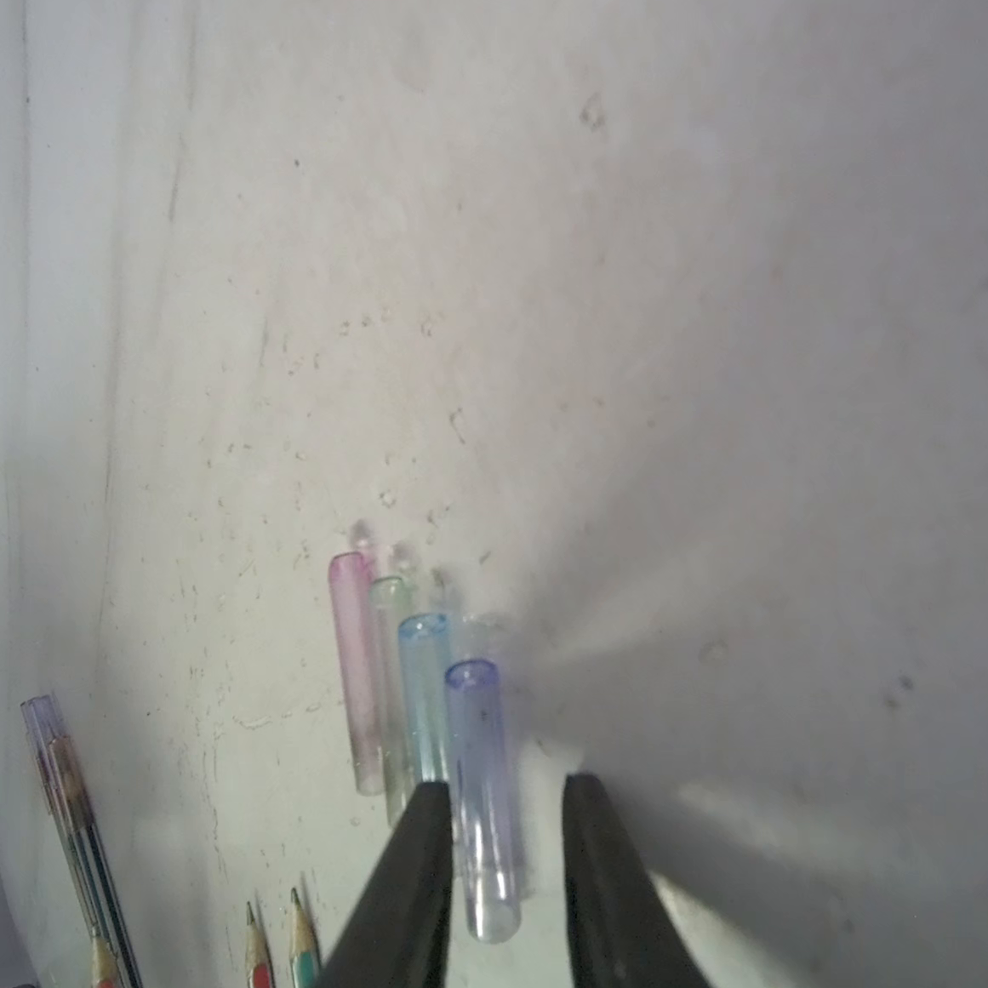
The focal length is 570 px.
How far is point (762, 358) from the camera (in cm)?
7.0
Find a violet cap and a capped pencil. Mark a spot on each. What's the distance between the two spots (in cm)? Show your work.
Violet cap: at (483, 764), depth ≈ 10.5 cm
Capped pencil: at (60, 764), depth ≈ 31.2 cm
Offset across the image ≈ 25.5 cm
Depth offset = 31.2 - 10.5 = 20.7 cm
Distance = sqrt(offset across the image^2 + depth offset^2) = sqrt(25.5^2 + 20.7^2) = 32.8 cm
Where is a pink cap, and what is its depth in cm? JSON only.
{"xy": [357, 676], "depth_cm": 12.0}
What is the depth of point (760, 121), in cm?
6.7
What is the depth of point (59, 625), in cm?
29.1
